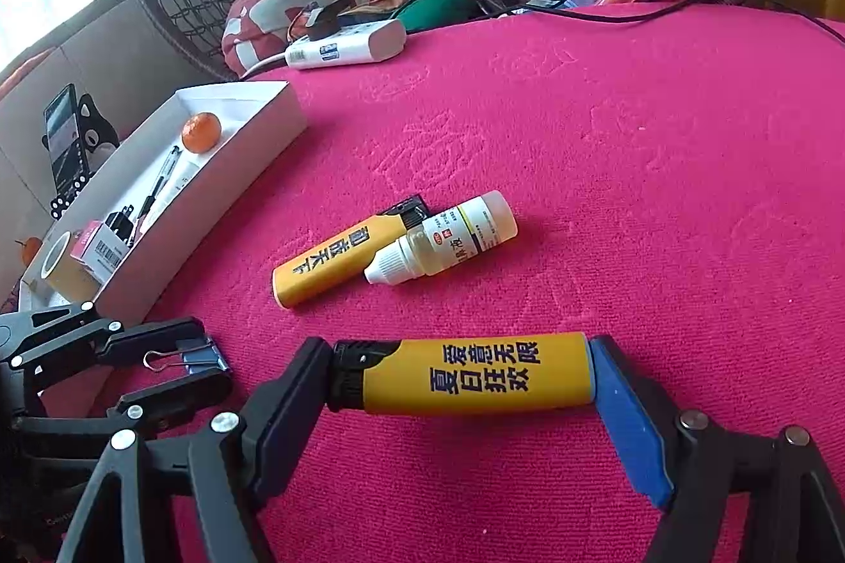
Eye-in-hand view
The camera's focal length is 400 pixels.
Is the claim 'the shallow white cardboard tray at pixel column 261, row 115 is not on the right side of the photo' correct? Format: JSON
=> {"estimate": "yes"}
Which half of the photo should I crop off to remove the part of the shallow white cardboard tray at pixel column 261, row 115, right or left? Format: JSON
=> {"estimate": "left"}
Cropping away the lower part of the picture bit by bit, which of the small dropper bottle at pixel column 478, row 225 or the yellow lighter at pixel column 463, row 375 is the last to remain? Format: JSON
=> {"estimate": "the small dropper bottle"}
